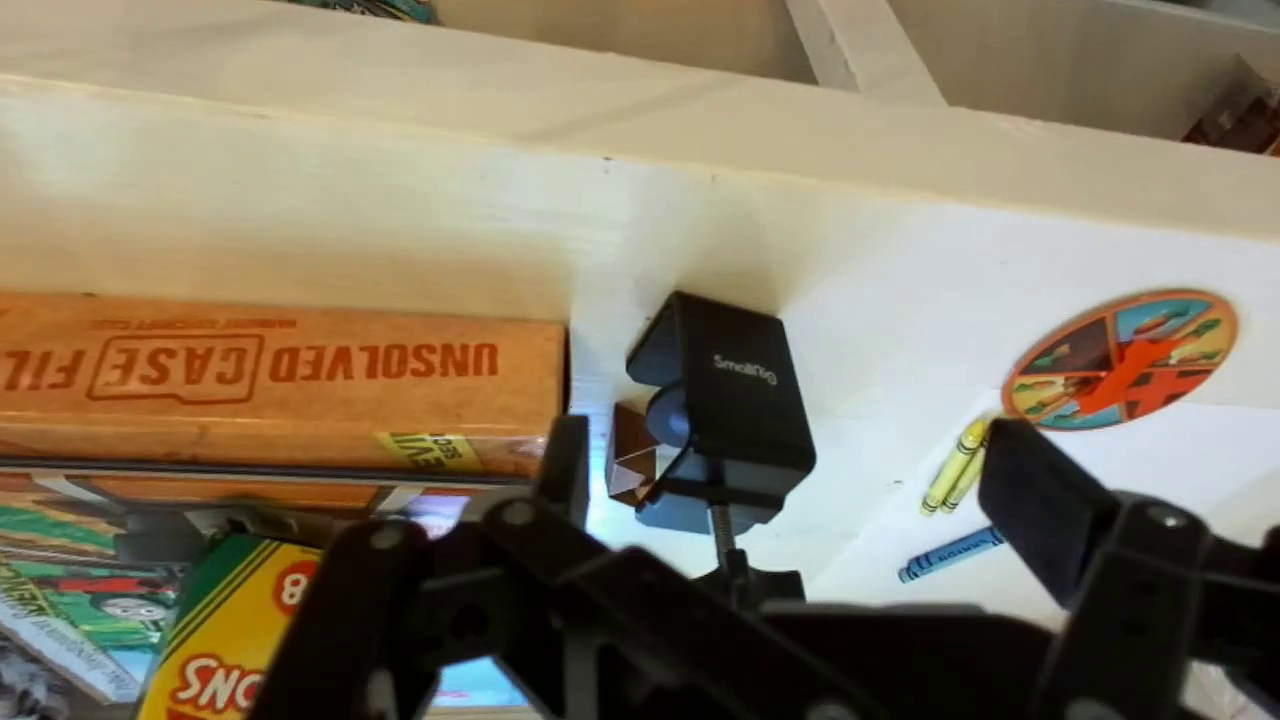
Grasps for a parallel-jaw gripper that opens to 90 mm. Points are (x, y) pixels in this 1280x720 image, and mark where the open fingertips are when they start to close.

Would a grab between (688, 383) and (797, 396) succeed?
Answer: No

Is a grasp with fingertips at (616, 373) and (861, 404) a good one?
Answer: Yes

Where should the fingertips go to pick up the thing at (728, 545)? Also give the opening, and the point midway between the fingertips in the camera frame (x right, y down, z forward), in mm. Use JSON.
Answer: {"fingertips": [[602, 423], [820, 476]], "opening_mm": 90, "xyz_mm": [25, 31, 256]}

